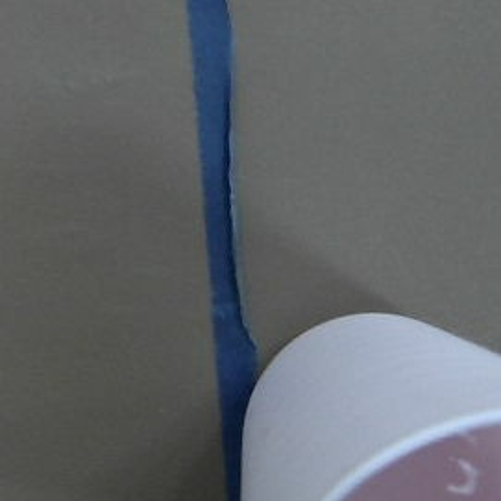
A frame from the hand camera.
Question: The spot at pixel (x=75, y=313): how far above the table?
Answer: 0.0cm.

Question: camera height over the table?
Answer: 19.5cm.

